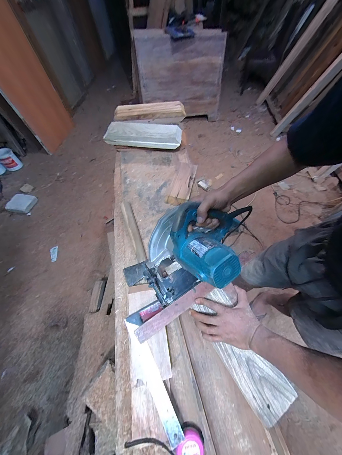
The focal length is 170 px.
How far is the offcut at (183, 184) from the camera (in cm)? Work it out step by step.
Edge pixels: (187, 163), (175, 205)
Actual span ≈ 21.7 cm
Span in the image = √((187 - 175)² + (205 - 163)²) = 44 px
Distance = focal length · actual span / span in the image = 170 · 21.7 / 44 = 83.8 cm
